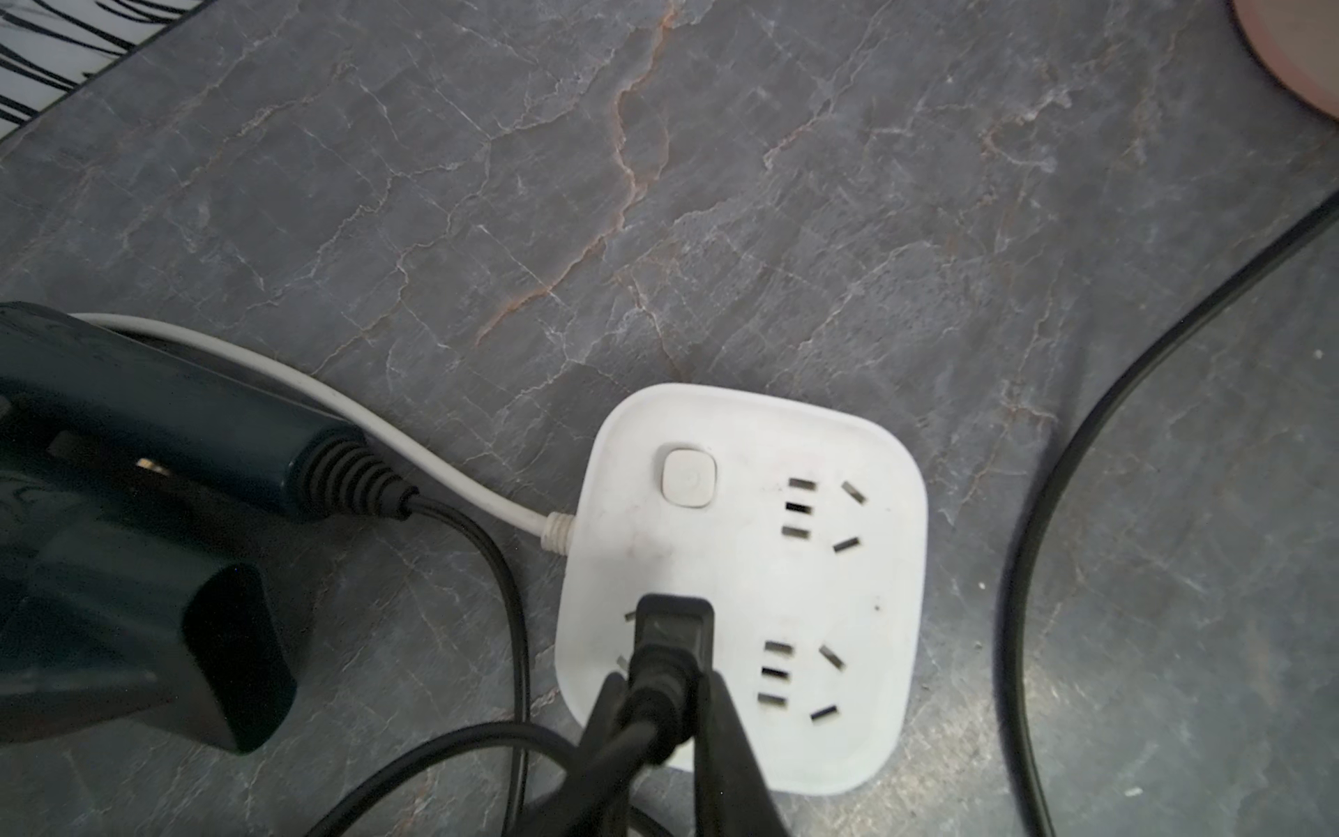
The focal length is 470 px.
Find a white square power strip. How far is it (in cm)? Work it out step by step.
Position in the image: (755, 501)
Endpoints: (568, 556), (918, 619)
Span in the image = √((918 − 568)² + (619 − 556)²) = 356 px
Real span ≈ 9.6 cm
Distance = focal length × real span / span in the image = 470 × 9.6 / 356 = 12.7 cm
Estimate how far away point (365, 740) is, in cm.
15.7
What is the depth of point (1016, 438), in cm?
16.0
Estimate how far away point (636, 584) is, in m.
0.13
